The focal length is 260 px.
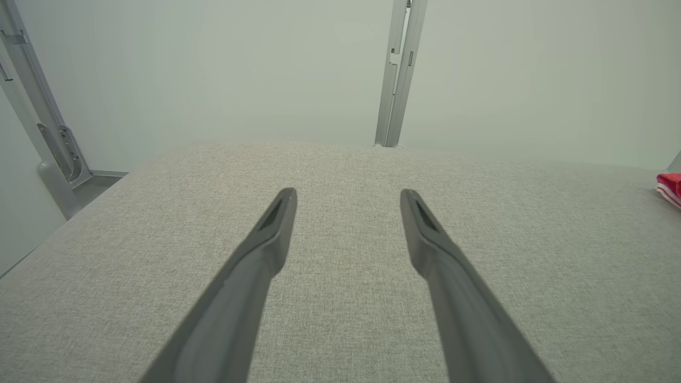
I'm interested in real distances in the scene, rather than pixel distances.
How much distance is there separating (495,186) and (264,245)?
373mm

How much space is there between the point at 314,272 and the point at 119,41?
830mm

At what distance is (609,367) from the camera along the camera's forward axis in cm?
17.5

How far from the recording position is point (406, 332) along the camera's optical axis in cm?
19.0

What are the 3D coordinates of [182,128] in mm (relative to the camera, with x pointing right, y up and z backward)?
(-489, 161, -781)

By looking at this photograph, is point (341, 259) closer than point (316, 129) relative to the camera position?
Yes

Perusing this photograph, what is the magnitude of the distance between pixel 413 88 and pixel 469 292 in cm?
71.8

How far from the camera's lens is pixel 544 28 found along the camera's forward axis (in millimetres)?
617

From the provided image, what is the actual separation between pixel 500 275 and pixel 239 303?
0.250m

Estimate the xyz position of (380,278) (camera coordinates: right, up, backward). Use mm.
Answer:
(34, -85, -225)

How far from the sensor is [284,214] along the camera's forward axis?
0.085m

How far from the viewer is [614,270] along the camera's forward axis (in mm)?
246

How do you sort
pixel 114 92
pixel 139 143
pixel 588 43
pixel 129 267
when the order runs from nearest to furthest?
pixel 129 267 → pixel 588 43 → pixel 114 92 → pixel 139 143

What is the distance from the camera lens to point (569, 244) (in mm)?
270

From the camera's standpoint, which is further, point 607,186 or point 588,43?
point 588,43

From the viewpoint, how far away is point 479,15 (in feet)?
1.991

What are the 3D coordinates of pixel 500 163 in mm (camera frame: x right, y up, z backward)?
(268, 30, -433)

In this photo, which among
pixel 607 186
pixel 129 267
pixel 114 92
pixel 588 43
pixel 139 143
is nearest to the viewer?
pixel 129 267

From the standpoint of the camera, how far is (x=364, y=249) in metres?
0.250

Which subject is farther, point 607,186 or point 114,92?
point 114,92

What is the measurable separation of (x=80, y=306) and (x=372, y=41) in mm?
696

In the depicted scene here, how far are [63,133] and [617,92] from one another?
66.38 inches

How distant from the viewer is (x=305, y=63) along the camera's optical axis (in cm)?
67.3
